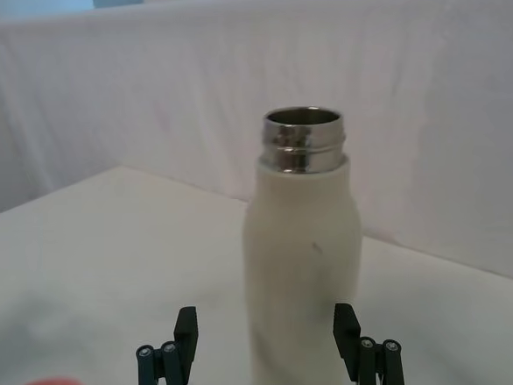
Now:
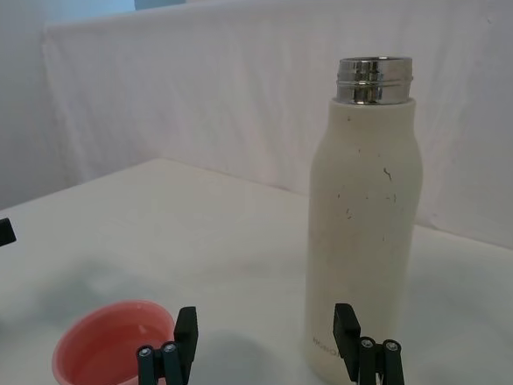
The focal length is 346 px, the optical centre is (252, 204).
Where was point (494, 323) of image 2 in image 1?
[449, 357]
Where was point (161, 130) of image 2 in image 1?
[120, 138]
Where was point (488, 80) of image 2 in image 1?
[445, 99]
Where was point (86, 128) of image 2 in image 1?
[43, 134]
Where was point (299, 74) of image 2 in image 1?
[256, 85]
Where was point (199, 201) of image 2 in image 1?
[158, 218]
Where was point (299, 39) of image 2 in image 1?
[254, 50]
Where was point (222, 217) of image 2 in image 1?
[181, 237]
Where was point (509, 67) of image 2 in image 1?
[464, 86]
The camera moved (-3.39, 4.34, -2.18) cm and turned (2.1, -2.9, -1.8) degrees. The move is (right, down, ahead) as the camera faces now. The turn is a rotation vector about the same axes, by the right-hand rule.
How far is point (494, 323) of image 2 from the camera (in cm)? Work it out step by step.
Same point in image 1: (449, 357)
Lens distortion: small
With the camera's turn undone = (449, 357) rotated by (-2.1, 2.9, 1.8) degrees = (471, 384)
Shift in y = 384 - 323 = 61 px
Pixels from centre = 384 - 204 = 180 px
Depth = (focal length * move down - pixels from centre * move ahead) / shift = (346 * 4.34 - 180 * (-2.18)) / 61 = (1501.64 - (-392.4)) / 61 = 1894.04 / 61 = 31.0 cm
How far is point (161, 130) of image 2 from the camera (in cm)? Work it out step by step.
Same point in image 1: (120, 138)
Lens distortion: small
With the camera's turn undone = (120, 138) rotated by (-2.1, 2.9, 1.8) degrees = (142, 148)
Shift in x = 142 - 161 = -19 px
Pixels from centre = 142 - 252 = -110 px
Depth = (focal length * move right - pixels from centre * move ahead) / shift = (346 * (-3.39) - (-110) * (-2.18)) / (-19) = (-1172.94 - 239.8) / (-19) = -1412.74 / (-19) = 74.4 cm
